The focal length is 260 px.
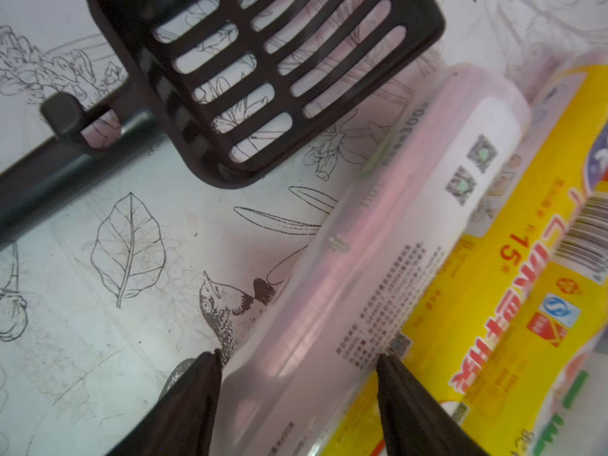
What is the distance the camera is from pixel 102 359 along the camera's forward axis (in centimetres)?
12.0

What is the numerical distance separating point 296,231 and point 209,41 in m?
0.10

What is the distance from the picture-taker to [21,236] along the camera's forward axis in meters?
0.11

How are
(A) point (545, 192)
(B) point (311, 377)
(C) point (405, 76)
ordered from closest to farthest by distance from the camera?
(B) point (311, 377) < (A) point (545, 192) < (C) point (405, 76)

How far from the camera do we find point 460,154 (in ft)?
0.29

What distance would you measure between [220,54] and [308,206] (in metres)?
0.08

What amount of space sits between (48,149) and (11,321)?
0.256 ft

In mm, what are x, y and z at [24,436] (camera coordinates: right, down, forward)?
(-128, 90, 116)

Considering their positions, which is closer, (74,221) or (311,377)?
(311,377)

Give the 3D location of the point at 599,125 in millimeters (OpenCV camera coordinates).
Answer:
(122, -39, 106)

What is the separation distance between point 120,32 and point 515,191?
0.17 metres

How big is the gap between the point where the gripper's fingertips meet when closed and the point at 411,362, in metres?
0.04

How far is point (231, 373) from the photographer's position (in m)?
0.09

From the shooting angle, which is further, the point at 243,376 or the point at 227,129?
the point at 227,129

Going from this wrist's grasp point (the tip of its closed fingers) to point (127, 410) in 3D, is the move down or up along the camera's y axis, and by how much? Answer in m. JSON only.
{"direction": "down", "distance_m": 0.033}

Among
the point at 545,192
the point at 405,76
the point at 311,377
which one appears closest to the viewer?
the point at 311,377

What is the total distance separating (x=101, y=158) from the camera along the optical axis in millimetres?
101

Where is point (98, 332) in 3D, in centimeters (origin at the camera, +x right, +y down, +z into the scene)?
(-9.7, 4.6, 12.0)

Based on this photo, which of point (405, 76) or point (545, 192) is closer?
point (545, 192)

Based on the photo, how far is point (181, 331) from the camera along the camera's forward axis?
12.4 cm

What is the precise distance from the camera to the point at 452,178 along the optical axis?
0.286 ft

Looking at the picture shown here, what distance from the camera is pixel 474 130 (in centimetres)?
8.8

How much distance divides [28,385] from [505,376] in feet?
0.70

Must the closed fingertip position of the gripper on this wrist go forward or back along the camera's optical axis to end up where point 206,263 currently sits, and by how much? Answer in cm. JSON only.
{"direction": "forward", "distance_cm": 2.9}

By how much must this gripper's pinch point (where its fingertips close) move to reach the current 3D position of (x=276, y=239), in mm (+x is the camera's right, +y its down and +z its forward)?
(-13, -44, 34)

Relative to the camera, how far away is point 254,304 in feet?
0.42

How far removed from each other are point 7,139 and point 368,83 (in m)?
0.17
